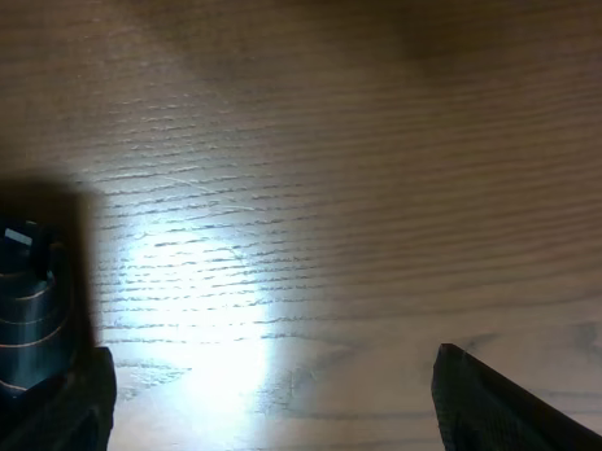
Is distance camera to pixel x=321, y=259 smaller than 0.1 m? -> nope
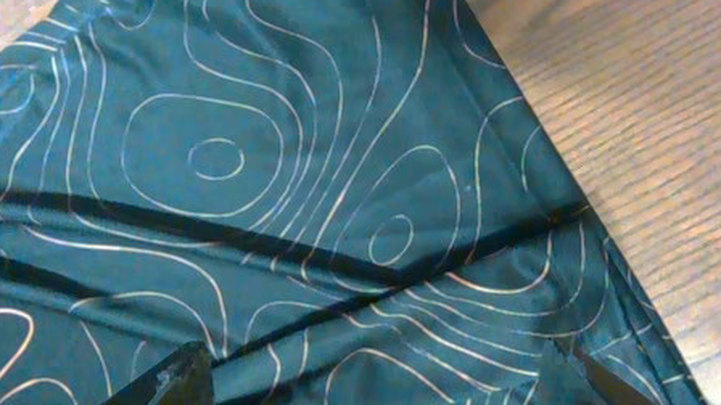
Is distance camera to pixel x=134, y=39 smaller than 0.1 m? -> nope
